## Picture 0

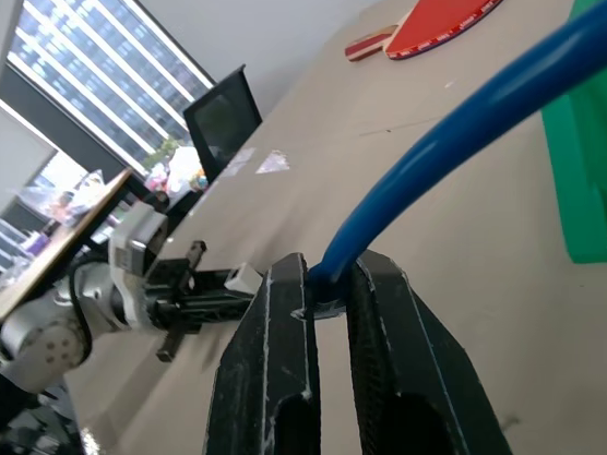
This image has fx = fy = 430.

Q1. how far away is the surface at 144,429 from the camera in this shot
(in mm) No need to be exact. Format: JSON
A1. {"result_mm": 332}

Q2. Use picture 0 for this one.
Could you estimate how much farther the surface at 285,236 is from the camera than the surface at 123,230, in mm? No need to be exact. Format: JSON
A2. {"result_mm": 80}

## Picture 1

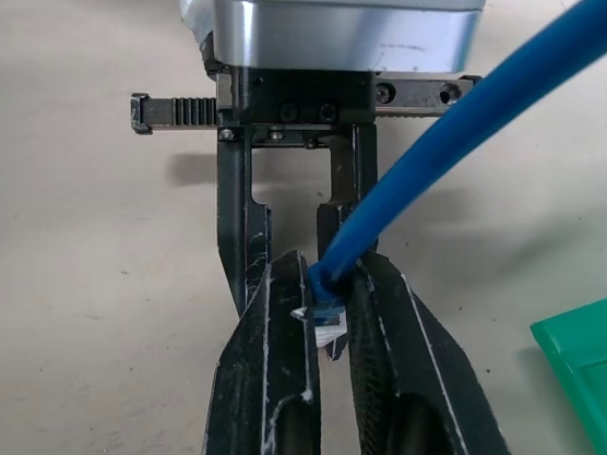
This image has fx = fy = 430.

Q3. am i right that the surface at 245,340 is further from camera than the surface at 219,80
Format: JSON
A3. {"result": false}

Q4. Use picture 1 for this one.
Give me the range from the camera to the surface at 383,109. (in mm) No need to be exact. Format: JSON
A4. {"result_mm": 128}

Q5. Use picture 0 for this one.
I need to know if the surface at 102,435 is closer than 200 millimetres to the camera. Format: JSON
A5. {"result": false}

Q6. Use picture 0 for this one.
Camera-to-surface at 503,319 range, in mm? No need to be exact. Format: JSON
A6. {"result_mm": 190}

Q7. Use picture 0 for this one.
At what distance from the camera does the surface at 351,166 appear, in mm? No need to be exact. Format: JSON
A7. {"result_mm": 397}

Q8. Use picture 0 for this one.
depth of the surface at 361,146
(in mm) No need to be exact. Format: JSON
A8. {"result_mm": 410}

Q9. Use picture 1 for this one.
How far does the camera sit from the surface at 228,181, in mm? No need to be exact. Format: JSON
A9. {"result_mm": 117}

